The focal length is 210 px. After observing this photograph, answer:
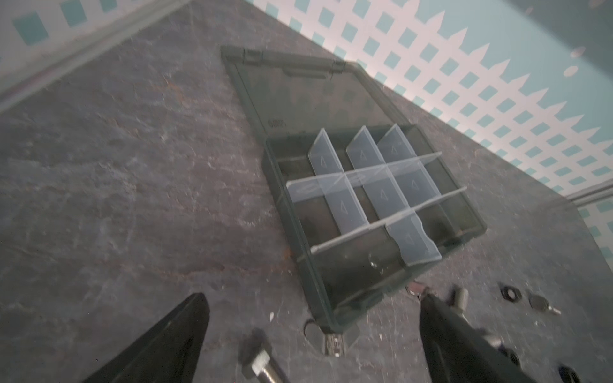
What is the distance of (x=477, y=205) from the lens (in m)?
0.437

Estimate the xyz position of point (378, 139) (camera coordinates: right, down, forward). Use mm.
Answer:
(120, -74, 379)

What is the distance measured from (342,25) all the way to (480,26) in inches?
11.22

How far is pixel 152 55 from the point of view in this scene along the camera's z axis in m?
0.298

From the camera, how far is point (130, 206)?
206mm

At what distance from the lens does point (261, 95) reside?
1.123 feet

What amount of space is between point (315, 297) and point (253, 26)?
0.469 m

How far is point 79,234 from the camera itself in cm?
18.2

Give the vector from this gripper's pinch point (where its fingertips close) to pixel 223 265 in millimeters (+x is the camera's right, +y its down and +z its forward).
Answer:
(-86, 24, 119)

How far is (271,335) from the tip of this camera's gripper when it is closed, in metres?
0.140

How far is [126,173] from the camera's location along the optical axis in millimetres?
218

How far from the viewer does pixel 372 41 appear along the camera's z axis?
501mm

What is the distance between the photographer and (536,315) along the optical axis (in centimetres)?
35.1

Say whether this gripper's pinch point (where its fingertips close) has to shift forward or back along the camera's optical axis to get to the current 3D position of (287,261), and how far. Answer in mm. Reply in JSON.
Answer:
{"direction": "forward", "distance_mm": 145}

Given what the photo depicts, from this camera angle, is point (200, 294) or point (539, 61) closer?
point (200, 294)

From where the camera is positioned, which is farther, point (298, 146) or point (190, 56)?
point (190, 56)

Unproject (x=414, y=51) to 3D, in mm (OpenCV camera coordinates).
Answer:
(240, -289, 495)

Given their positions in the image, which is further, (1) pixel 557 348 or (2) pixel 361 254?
(1) pixel 557 348

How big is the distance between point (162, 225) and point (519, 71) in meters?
0.723

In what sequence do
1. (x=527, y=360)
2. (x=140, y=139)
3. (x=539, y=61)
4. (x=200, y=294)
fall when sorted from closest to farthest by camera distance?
(x=200, y=294), (x=140, y=139), (x=527, y=360), (x=539, y=61)

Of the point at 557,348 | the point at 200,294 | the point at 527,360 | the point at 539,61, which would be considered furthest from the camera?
the point at 539,61

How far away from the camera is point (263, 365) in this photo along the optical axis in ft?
0.566

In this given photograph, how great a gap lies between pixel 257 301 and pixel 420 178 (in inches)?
10.92

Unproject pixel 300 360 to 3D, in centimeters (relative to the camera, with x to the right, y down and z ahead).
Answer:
(-1.0, 15.4, 20.1)

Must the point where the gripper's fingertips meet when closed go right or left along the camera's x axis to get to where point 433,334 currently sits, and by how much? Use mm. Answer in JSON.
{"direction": "right", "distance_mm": 49}

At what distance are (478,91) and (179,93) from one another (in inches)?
25.32

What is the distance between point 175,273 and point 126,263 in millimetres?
39
